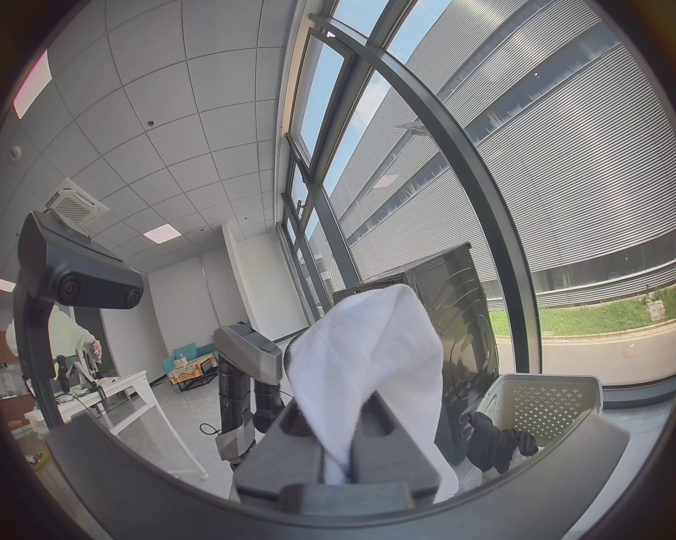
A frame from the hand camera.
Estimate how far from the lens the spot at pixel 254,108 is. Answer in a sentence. The spot at pixel 254,108 sits about 146.2 centimetres away.
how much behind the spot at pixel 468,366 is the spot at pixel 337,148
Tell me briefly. Just about 88.9 centimetres.
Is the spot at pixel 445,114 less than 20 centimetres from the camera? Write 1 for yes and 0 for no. 0
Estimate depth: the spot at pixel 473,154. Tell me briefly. Approximately 53.7 centimetres.
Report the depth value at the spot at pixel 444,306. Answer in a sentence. The depth is 49.8 centimetres.
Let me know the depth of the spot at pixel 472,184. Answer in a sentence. It's roughly 52.9 centimetres from the lens.
